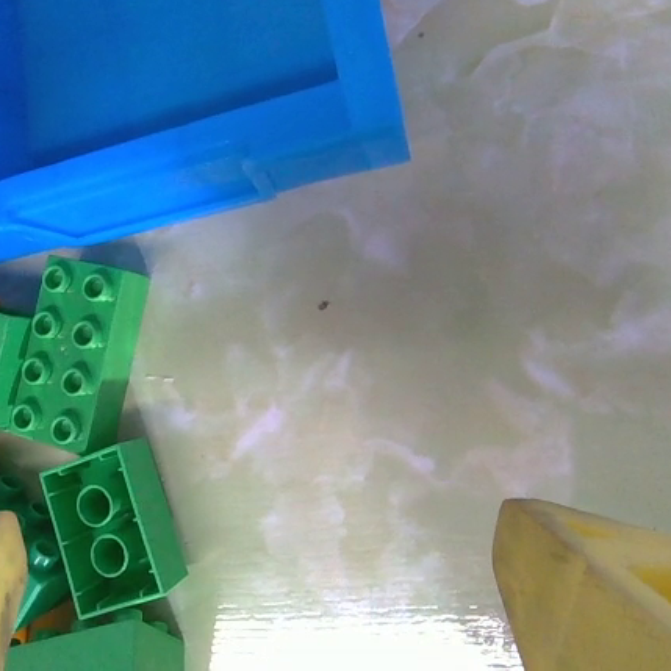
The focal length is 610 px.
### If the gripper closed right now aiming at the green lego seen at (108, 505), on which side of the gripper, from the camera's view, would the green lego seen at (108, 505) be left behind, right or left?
Left.

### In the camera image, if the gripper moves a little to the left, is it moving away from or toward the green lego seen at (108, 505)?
Toward.

